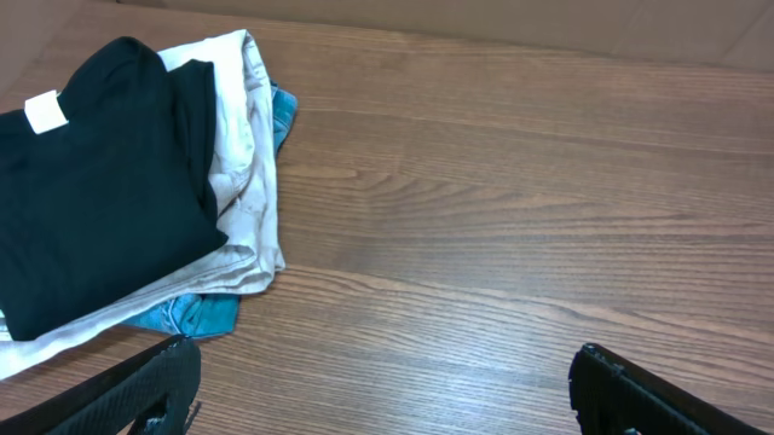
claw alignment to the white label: 0.30 m left and 0.01 m up
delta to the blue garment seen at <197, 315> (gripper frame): 0.16 m left, 0.15 m down and 0.19 m forward
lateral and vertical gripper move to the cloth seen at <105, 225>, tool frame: 0.20 m left and 0.05 m down
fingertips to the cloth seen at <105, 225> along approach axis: 0.17 m
